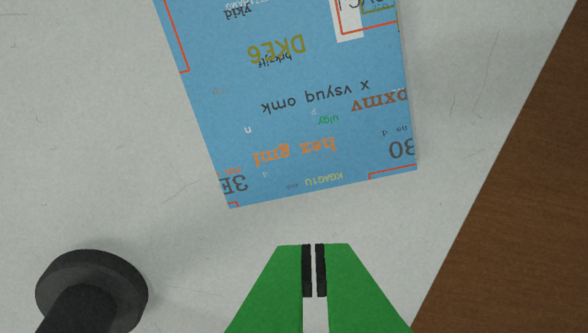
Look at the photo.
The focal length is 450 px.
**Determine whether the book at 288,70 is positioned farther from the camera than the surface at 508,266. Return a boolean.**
False

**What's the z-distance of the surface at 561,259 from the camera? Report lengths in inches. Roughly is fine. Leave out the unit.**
56

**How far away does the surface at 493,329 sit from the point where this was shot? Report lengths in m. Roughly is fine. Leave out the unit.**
1.56

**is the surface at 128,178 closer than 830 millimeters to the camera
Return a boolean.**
True

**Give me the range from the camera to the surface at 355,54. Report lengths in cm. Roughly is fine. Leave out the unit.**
30

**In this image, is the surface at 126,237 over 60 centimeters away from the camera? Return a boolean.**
False

